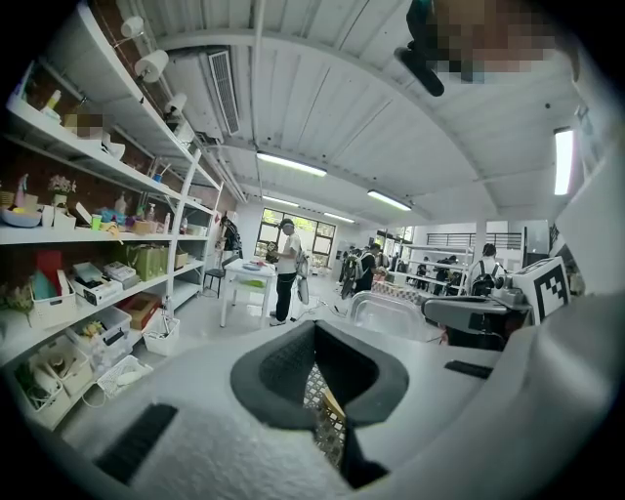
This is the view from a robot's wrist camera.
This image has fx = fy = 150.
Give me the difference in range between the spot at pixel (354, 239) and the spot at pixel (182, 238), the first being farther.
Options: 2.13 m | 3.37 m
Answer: 3.37 m
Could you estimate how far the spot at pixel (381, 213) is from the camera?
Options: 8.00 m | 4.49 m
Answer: 4.49 m
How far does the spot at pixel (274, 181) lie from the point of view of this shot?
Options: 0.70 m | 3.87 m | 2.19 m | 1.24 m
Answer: 3.87 m
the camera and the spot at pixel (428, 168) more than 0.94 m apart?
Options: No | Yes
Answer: Yes
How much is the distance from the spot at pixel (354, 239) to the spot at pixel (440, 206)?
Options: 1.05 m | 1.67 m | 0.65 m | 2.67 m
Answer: 2.67 m
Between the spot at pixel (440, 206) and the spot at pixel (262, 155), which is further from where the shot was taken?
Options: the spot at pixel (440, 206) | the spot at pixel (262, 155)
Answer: the spot at pixel (440, 206)
